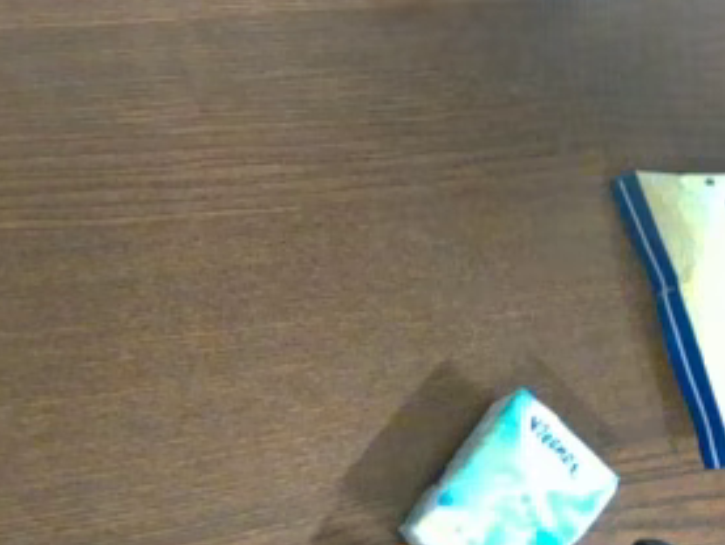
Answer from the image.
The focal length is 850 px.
The camera sees the point at 121,239 at a depth of 36.1 cm.
Of the two, the point at 320,100 and the point at 192,488, the farther is the point at 320,100.
distance from the point at 569,404 to the point at 320,100 is roughly 17.9 cm
The depth of the point at 346,326 is 37.6 cm.
In the real scene, the point at 121,239 and the point at 192,488 are separated by 11.1 cm, point to point.
Measured in 3D, the distance from the point at 257,239 to the point at 346,326 is 5.5 cm.
Judging by eye, the point at 257,239 is 37.9 cm from the camera.
The camera sees the point at 223,250 at a depth of 37.3 cm.
